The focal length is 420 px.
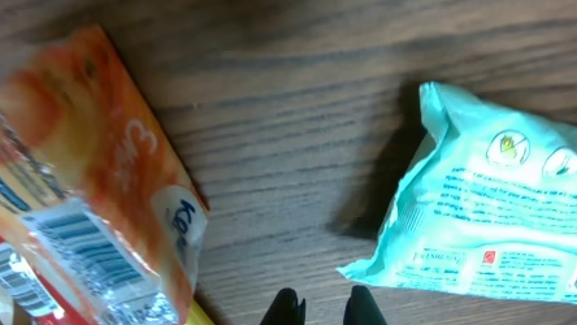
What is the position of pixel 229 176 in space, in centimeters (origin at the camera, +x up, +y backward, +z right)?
(-0.5, -15.2, -2.1)

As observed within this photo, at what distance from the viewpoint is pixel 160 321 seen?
0.376 feet

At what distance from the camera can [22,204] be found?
0.093 metres

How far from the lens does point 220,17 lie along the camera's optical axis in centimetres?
12.5

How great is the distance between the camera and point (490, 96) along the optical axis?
14.0 cm

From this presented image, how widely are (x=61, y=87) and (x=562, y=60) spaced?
5.79 inches

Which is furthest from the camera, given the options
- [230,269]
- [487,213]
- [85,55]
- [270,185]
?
[230,269]

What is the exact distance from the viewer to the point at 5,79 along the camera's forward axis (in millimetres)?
85

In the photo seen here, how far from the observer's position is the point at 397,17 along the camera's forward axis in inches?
4.95

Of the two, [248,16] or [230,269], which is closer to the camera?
[248,16]

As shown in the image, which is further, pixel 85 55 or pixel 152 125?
pixel 152 125

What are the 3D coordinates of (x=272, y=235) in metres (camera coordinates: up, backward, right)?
(-0.029, -0.167, -0.006)

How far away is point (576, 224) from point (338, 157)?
8.3 centimetres

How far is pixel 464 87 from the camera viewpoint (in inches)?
5.41

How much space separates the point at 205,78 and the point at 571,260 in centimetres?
14.2

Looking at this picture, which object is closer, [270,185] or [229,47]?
[229,47]

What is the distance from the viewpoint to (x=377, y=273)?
0.494 feet

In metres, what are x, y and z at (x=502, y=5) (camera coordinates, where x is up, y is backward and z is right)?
(0.048, -0.124, 0.066)

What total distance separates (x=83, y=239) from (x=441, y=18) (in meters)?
0.115

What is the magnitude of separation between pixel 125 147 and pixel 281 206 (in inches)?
2.40

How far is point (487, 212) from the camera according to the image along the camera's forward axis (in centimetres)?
13.2

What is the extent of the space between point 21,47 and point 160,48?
0.040m

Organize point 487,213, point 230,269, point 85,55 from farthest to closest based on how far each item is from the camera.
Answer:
point 230,269
point 487,213
point 85,55
